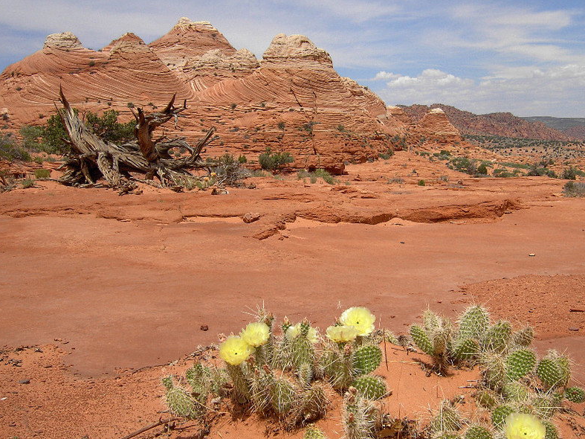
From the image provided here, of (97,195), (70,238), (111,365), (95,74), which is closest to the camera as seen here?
(111,365)

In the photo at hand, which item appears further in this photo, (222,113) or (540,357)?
(222,113)

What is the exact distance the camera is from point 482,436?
5.95 feet

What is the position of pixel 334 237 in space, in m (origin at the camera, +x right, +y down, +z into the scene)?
(0.88, 0.37, 8.81)

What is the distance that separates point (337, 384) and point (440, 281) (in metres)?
4.21

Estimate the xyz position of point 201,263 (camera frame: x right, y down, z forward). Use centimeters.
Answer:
(-140, 66, 674)

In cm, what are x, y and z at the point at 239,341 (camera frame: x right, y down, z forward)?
(-26, 61, 219)

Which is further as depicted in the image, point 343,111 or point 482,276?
point 343,111

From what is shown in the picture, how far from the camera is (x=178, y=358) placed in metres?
3.61

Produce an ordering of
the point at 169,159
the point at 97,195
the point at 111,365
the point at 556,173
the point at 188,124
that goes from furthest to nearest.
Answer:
1. the point at 188,124
2. the point at 556,173
3. the point at 169,159
4. the point at 97,195
5. the point at 111,365

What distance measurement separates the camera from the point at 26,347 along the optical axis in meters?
3.73

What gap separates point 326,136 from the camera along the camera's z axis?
2766 cm

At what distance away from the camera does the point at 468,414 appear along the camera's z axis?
2.22 m

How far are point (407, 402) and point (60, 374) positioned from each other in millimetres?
2534

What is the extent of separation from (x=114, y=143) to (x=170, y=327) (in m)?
14.3

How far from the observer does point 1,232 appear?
314 inches

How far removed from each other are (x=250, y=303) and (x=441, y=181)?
17.1 m

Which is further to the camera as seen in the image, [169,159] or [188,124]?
[188,124]

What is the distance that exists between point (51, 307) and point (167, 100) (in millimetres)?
38483

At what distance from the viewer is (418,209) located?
11.0 meters

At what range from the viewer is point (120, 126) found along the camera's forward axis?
1956 cm

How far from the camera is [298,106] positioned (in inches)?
1425

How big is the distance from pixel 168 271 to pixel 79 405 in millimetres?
3434
